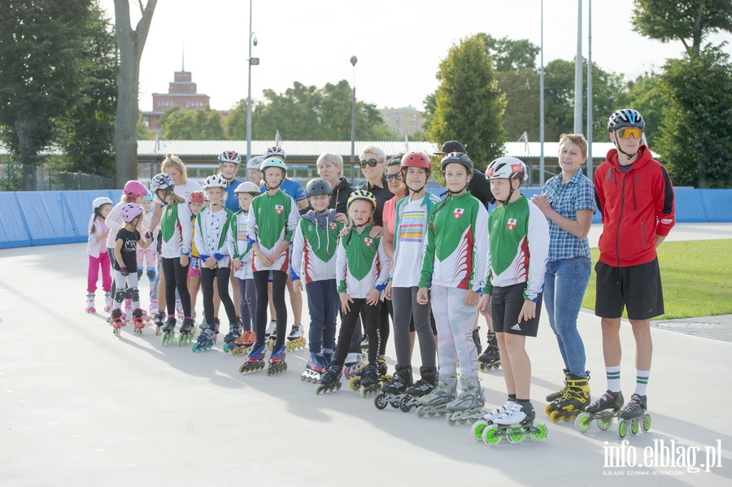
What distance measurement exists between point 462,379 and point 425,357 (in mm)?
519

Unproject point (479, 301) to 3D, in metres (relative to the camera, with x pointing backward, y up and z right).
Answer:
(-6.51, -0.44, 0.87)

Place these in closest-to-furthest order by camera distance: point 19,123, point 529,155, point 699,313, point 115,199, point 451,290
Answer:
1. point 451,290
2. point 699,313
3. point 115,199
4. point 19,123
5. point 529,155

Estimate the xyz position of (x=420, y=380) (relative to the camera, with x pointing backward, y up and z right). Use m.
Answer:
(-6.95, -1.13, 0.44)

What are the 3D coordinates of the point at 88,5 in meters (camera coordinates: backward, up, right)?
(-40.03, 11.28, -13.15)

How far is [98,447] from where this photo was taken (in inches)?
224

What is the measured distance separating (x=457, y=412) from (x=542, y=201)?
1.73 m

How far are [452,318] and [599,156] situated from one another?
55.6 meters

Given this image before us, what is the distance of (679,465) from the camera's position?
5262 mm

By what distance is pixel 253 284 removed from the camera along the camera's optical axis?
902cm

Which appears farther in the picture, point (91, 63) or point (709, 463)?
point (91, 63)

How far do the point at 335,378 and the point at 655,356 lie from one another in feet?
11.5

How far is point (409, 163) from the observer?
23.0 ft

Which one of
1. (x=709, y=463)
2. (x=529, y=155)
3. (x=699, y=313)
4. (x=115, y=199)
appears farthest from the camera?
(x=529, y=155)

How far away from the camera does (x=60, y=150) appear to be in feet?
147

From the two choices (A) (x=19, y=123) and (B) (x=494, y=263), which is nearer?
(B) (x=494, y=263)

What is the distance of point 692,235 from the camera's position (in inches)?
1148

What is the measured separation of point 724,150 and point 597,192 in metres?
48.5

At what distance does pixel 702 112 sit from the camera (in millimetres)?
50500

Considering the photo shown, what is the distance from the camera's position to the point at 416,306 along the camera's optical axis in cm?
696

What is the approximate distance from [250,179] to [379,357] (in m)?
3.79

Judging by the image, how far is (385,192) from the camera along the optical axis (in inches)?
319

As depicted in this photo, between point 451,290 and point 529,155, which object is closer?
point 451,290
